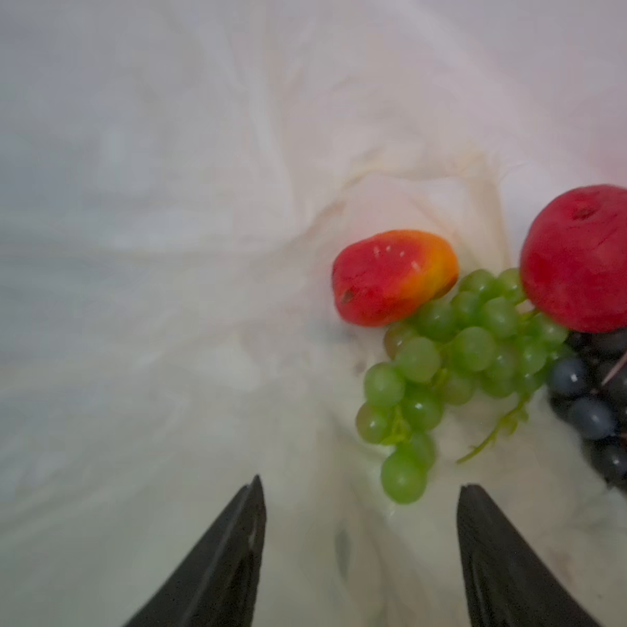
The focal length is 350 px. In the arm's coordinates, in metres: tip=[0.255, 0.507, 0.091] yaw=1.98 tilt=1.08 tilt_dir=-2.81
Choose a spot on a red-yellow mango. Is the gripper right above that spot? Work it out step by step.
Red-yellow mango: at (392, 276)
Spot straight below the gripper: (341, 529)
Offset right in the image ≈ 0.015 m
Offset up in the image ≈ 0.094 m
Image right, in the arm's axes = (cos(yaw), sin(yaw)) = (cos(1.98), sin(1.98)) = (-0.398, 0.917)
Image up, in the arm's axes = (-sin(yaw), cos(yaw)) = (-0.917, -0.398)
Move = offset right · image right + offset up · image up = 0.015 · (-0.398, 0.917) + 0.094 · (-0.917, -0.398) = (-0.092, -0.024) m
Goal = tip + move = (0.255, 0.507) + (-0.092, -0.024) = (0.163, 0.483) m
Length of the move = √((-0.092)² + (-0.024)²) = 0.095 m
Lined up (within 0.02 m)? 0.095 ≥ 0.02, so no
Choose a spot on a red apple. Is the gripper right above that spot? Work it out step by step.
Red apple: at (598, 258)
Spot straight below the gripper: (341, 529)
Offset right in the image ≈ 0.091 m
Offset up in the image ≈ 0.084 m
Image right, in the arm's axes = (cos(yaw), sin(yaw)) = (cos(1.98), sin(1.98)) = (-0.398, 0.917)
Image up, in the arm's axes = (-sin(yaw), cos(yaw)) = (-0.917, -0.398)
Move = offset right · image right + offset up · image up = 0.091 · (-0.398, 0.917) + 0.084 · (-0.917, -0.398) = (-0.113, 0.050) m
Goal = tip + move = (0.255, 0.507) + (-0.113, 0.050) = (0.142, 0.557) m
Length of the move = √((-0.113)² + 0.050²) = 0.124 m
Lined up (within 0.02 m)? 0.124 ≥ 0.02, so no
